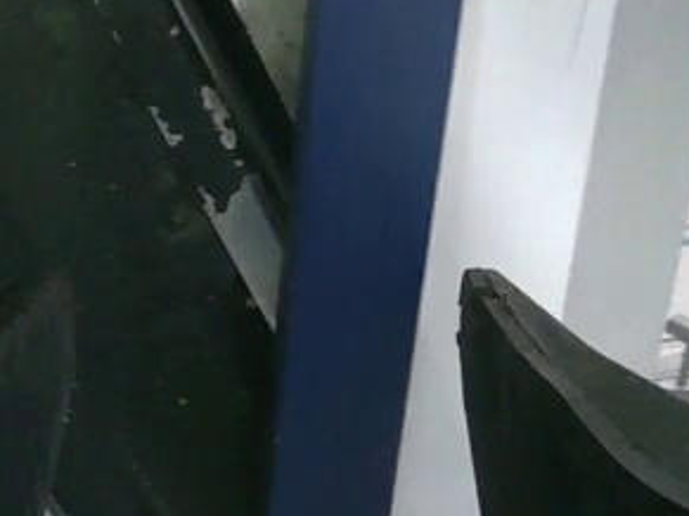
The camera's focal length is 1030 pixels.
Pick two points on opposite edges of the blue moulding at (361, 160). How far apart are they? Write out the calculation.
True span ≈ 2.2 cm
Edge pixels: (298, 152), (437, 170)
Span in the image = √((437 - 298)² + (170 - 152)²) = 140 px
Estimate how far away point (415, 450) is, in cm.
18.5
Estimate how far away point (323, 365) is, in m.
0.172
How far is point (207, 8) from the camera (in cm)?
16.3
